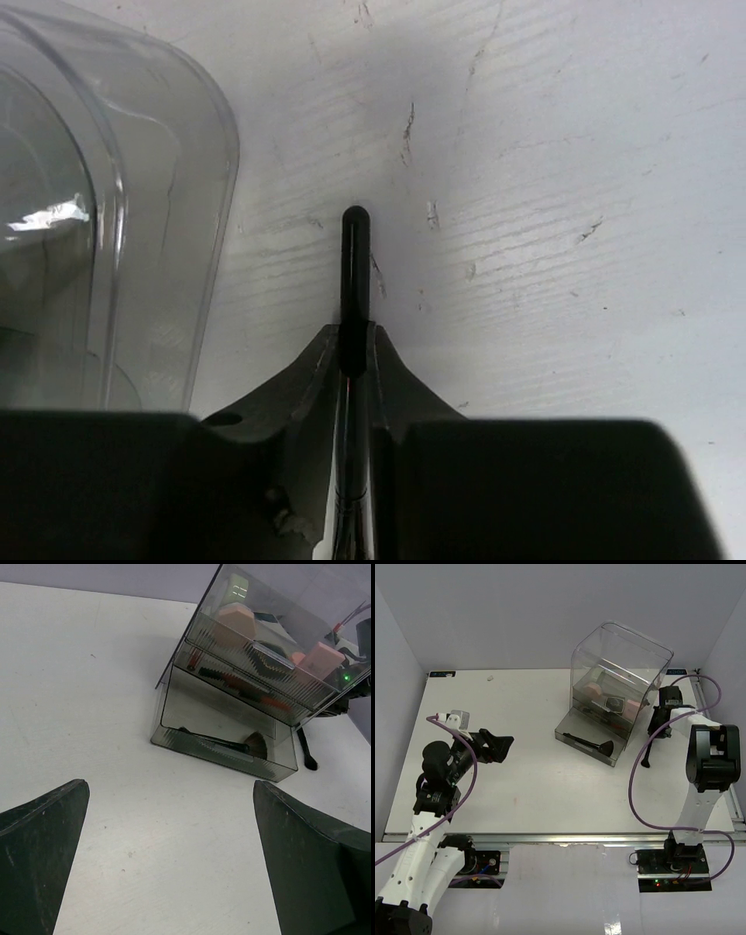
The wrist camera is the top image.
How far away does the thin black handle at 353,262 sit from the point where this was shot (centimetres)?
13.7
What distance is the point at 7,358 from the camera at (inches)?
6.2
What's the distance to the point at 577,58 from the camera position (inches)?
4.6
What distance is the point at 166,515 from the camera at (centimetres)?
3.5
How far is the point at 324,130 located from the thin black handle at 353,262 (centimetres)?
3.9
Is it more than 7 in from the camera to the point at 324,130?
No.
